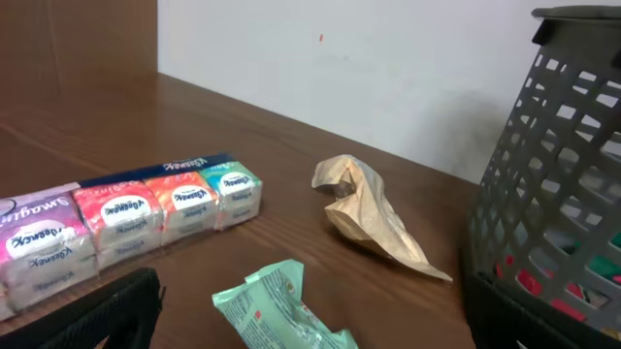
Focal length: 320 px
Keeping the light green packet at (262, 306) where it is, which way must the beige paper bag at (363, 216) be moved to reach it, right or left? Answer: left
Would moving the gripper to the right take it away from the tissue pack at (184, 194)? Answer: yes
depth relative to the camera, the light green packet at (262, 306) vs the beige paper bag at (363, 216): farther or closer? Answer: closer
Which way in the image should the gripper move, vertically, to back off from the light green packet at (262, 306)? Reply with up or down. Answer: up
